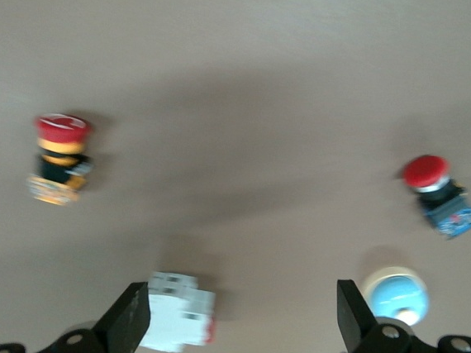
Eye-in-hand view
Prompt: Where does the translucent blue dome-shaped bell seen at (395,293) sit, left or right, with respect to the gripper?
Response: right

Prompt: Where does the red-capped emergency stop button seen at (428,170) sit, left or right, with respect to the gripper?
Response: right

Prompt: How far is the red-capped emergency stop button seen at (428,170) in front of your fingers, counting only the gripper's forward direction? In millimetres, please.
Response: approximately 127 millimetres

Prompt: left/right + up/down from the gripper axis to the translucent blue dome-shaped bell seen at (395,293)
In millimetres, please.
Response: 148 millimetres to the right / 86 millimetres down

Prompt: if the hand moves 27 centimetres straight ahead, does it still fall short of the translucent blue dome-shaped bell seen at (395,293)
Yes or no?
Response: no

